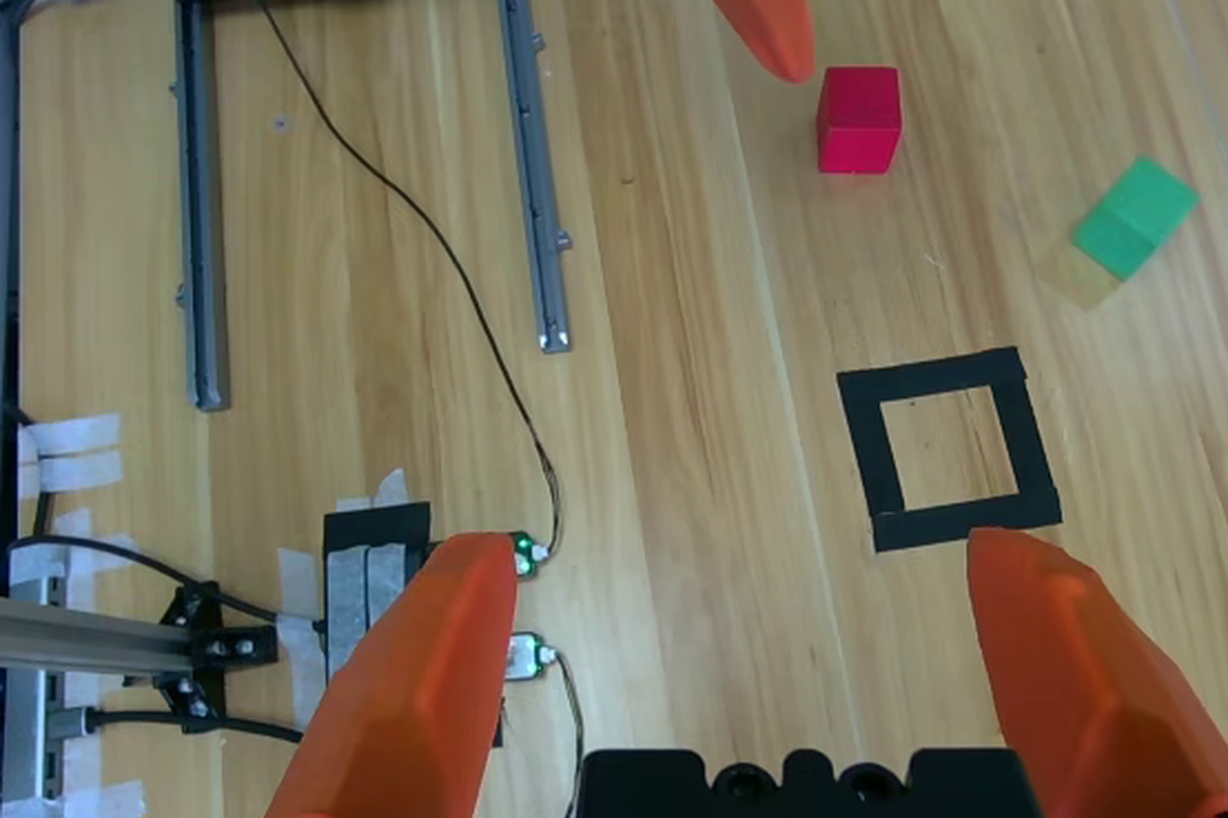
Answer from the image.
- If this image were projected onto a thin screen and watched from in front of the screen, would the red cube seen at 858,107 appear to the right or left of the green cube seen at 1149,205?
- left
- If I poke the right side of the red cube seen at 858,107, as seen in the image, does it move closer to the green cube seen at 1149,205?
- no
